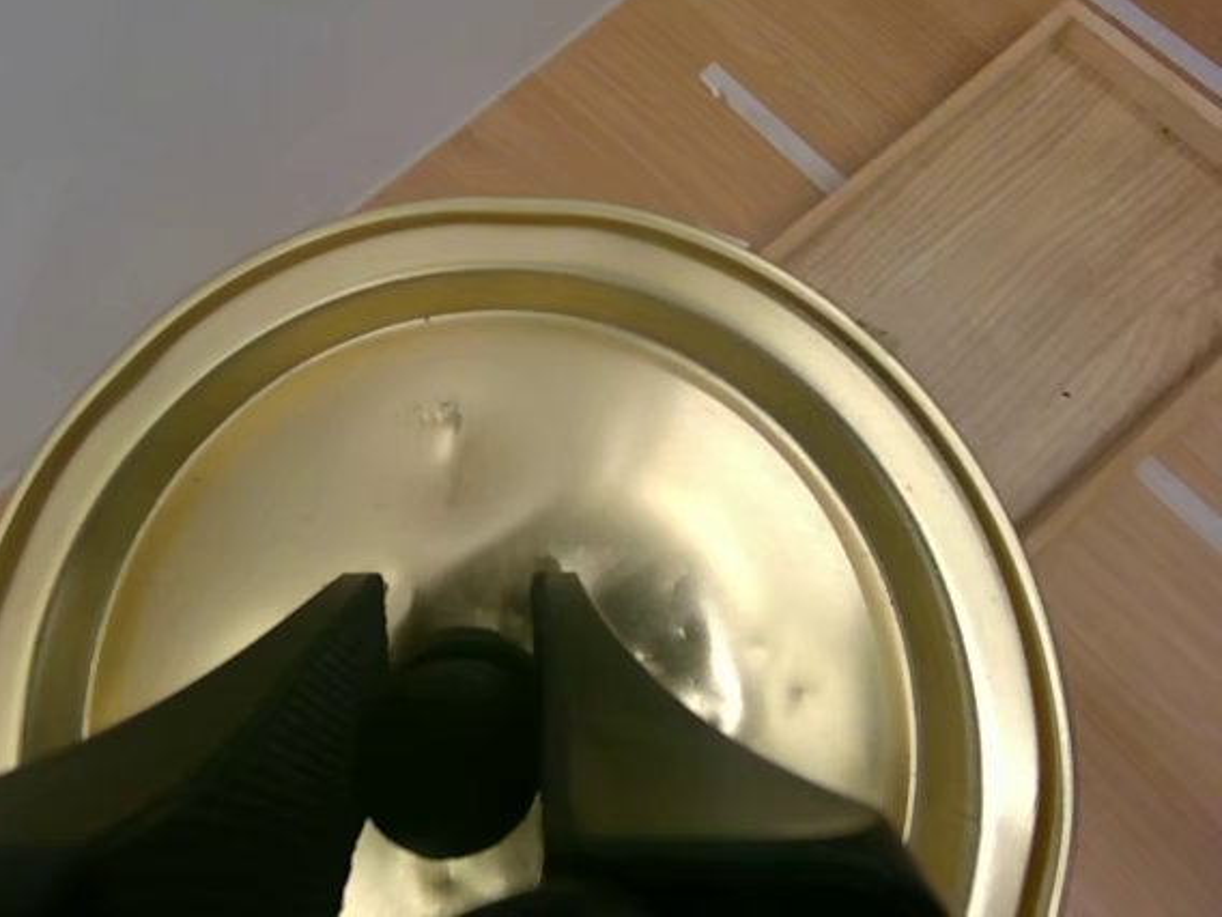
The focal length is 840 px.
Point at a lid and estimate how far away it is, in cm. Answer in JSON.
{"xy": [459, 399], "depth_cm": 14.5}
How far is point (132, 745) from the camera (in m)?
0.074
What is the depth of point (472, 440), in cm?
14.4
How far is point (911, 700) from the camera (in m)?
0.135
